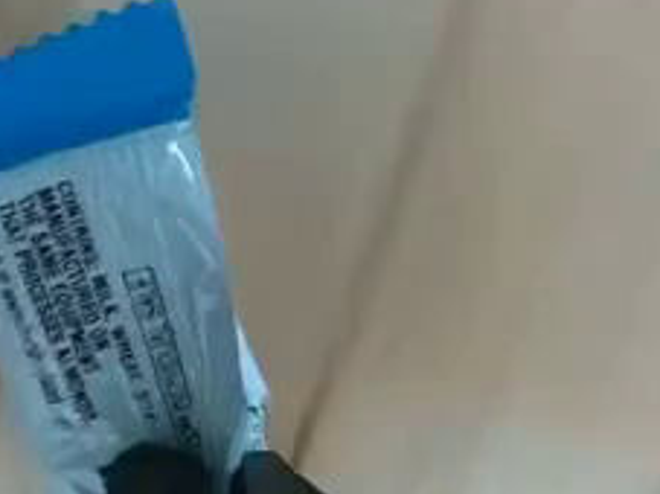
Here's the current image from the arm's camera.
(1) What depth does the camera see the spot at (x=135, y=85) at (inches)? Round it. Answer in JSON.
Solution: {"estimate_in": 4}
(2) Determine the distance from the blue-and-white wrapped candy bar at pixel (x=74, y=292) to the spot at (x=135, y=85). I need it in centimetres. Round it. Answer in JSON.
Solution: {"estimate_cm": 2}
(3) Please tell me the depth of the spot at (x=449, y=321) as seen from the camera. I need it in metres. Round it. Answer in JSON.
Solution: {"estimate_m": 0.12}
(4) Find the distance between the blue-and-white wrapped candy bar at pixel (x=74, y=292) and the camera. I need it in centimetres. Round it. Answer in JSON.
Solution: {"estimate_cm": 10}
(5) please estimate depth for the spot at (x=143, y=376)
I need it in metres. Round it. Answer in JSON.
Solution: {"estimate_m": 0.10}
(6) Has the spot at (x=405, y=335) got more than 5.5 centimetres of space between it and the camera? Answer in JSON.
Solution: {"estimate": true}
